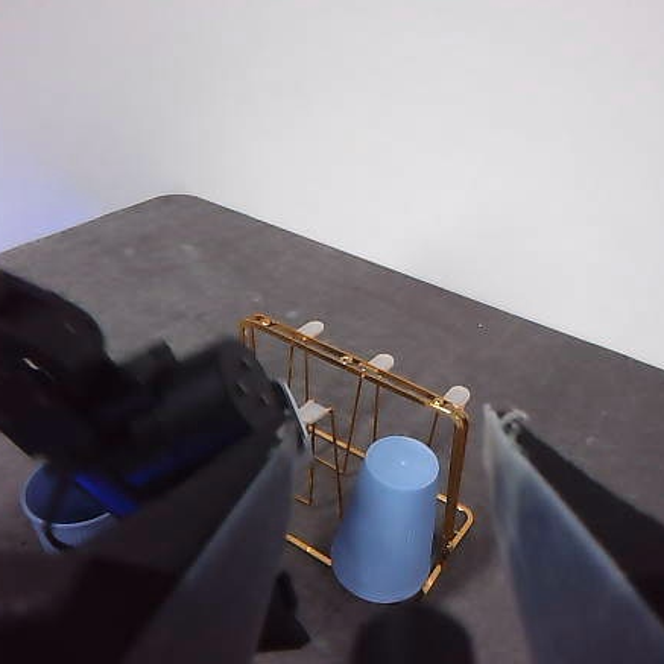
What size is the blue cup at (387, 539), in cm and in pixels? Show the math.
True size ≈ 12.7 cm
Endpoints: (365, 599), (423, 444)
Size in the image = √((423 - 365)² + (599 - 444)²) = 165 px
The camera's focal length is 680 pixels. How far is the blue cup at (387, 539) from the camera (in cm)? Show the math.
Distance from the camera = focal length × true size / size in the image = 680 × 12.7 / 165 = 52.3 cm
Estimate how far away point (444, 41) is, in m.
0.855
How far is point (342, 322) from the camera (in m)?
0.912
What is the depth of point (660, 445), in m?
0.767
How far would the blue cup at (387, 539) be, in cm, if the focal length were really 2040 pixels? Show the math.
Distance from the camera = focal length × true size / size in the image = 2040 × 12.7 / 165 = 157.0 cm
